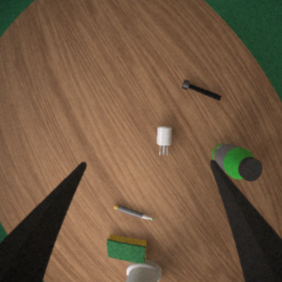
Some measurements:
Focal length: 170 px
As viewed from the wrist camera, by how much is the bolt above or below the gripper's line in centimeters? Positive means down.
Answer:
-1.8
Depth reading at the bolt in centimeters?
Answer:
30.1
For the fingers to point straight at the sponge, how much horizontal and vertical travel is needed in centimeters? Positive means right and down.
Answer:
[-6.0, 29.1]
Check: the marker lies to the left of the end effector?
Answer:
Yep.
